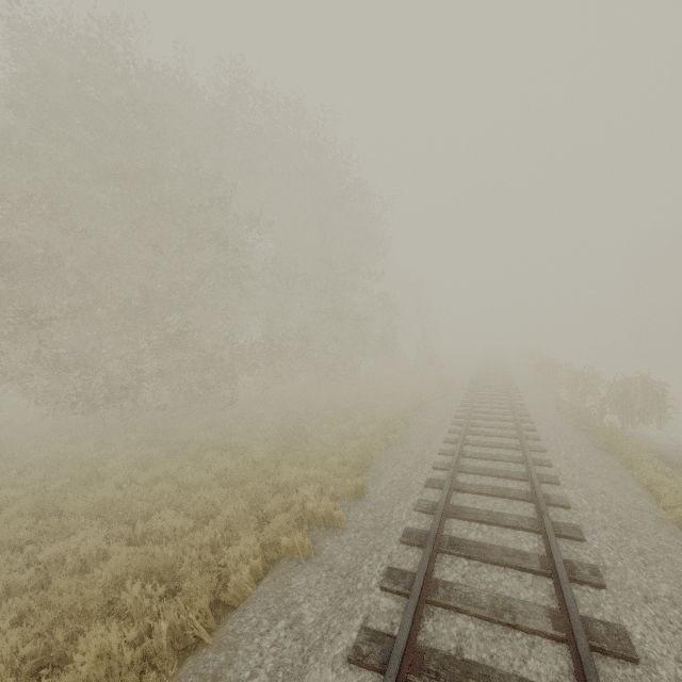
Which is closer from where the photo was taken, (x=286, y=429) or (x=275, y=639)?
(x=275, y=639)

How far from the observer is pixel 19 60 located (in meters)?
13.0

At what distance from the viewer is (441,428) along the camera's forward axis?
1109 cm

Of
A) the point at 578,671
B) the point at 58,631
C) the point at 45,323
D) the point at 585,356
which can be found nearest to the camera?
the point at 578,671

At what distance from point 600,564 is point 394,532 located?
2716mm

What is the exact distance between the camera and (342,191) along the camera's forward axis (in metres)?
20.7

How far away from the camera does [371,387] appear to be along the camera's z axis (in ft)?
71.0

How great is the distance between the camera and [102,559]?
5785 millimetres

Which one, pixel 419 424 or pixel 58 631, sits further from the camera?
pixel 419 424

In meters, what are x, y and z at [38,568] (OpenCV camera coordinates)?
(-5.15, 3.88, 5.81)

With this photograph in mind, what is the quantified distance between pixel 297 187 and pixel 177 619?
67.3 ft

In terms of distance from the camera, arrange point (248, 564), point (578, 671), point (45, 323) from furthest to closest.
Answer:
point (45, 323) → point (248, 564) → point (578, 671)

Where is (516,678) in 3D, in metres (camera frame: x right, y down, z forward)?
(1.54, 2.97, 3.00)

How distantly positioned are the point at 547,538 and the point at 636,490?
11.9 feet

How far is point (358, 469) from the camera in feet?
29.3

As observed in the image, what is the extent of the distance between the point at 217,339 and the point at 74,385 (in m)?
7.11

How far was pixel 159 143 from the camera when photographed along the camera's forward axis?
12.9 metres

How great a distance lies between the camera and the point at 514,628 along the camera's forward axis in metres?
3.55

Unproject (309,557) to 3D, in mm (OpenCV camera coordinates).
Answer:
(-465, 3207, 5043)

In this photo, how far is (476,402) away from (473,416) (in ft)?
8.92

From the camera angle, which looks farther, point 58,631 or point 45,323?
point 45,323

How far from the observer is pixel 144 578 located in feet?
16.1

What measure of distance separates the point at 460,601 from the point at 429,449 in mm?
5437
